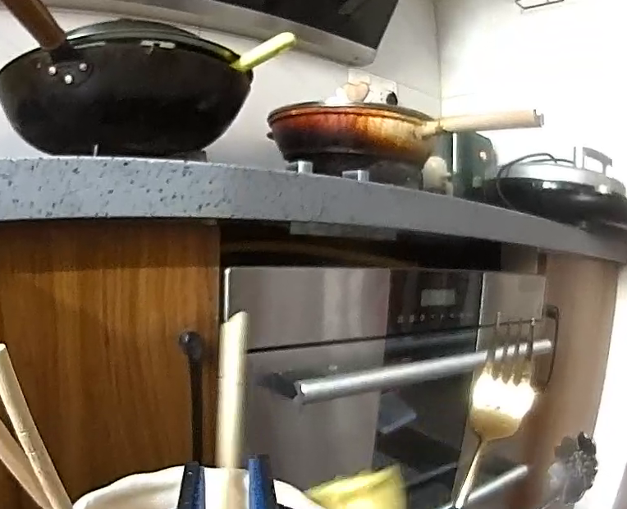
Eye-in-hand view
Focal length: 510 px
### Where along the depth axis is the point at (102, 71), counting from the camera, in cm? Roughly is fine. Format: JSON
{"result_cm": 50}

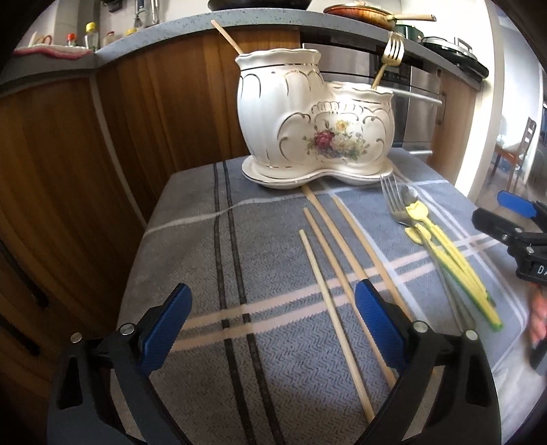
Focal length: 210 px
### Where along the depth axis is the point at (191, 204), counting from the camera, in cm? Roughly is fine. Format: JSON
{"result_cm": 23}

